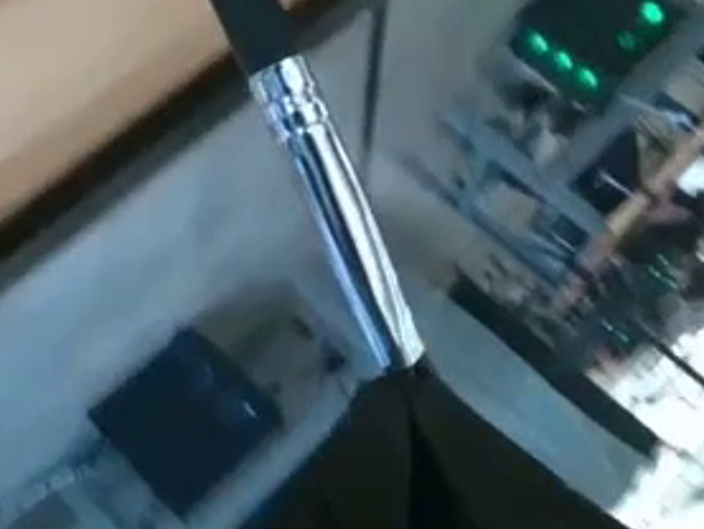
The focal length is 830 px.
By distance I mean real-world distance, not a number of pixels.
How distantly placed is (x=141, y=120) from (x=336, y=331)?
3406 millimetres

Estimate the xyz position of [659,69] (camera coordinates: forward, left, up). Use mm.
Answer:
(2911, -1060, 671)

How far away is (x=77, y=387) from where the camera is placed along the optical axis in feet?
9.168

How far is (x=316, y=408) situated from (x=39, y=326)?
4.678ft

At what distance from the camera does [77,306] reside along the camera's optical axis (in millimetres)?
2416

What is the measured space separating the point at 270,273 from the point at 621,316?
1552 mm

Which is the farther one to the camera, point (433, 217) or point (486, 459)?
point (433, 217)

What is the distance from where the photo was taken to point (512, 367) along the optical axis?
3.859 meters

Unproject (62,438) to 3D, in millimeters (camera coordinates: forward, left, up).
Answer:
(2978, 1069, -642)

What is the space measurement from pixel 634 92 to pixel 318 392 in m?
1.743

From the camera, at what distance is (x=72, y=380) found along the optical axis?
8.949ft

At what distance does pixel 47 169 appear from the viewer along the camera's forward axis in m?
0.353

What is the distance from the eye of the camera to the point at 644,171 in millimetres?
3084

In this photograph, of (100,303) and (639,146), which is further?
(639,146)

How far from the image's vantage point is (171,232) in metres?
2.553

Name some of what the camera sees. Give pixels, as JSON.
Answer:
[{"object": "silver ferrule", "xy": [341, 245]}]

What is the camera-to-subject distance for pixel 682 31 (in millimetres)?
2914

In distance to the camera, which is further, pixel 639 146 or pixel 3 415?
pixel 639 146
